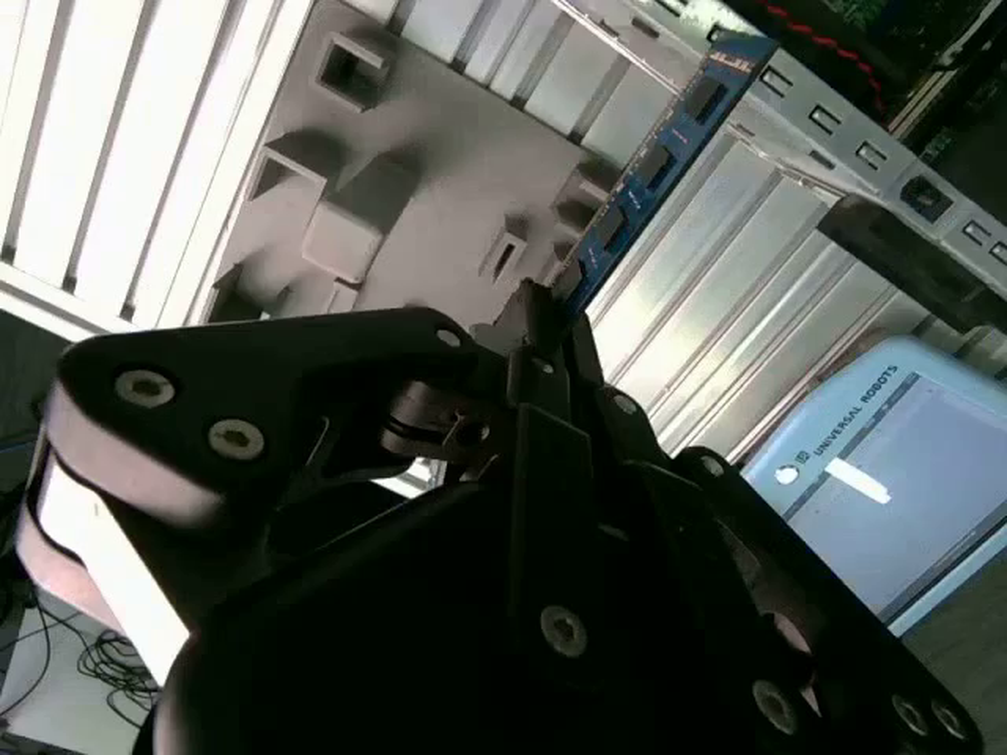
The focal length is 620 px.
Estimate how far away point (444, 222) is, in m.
0.386
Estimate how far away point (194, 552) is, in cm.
6.8
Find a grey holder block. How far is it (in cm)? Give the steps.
Position in the image: (354, 216)
Edges: (324, 270), (389, 157)
Span in the image = sqrt((389 - 324)**2 + (270 - 157)**2) = 130 px
Physical span ~ 7.9 cm
Distance from the camera = focal length * physical span / span in the image = 620 * 7.9 / 130 = 37.7 cm
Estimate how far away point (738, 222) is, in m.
0.389
